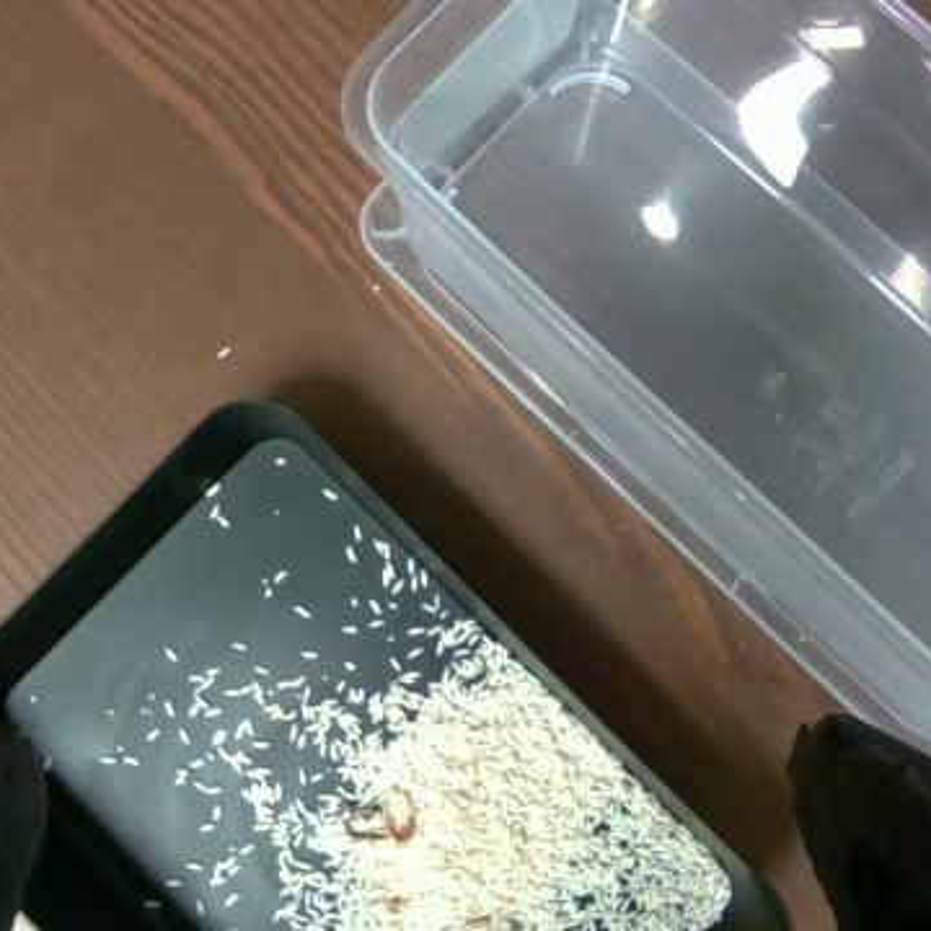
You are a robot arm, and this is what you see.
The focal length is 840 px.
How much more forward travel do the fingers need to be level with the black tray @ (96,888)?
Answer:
5.6 inches
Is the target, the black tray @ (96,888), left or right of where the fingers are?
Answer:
left
